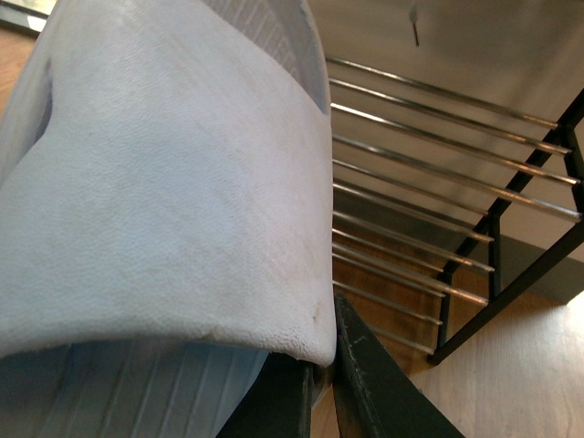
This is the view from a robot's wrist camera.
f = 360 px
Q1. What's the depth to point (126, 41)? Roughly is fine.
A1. 7 cm

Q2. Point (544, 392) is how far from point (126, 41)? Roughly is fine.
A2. 11 cm

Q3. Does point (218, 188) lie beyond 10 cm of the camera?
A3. no

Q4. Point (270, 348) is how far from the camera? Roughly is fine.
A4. 6 cm

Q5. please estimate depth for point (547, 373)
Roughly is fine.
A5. 8 cm

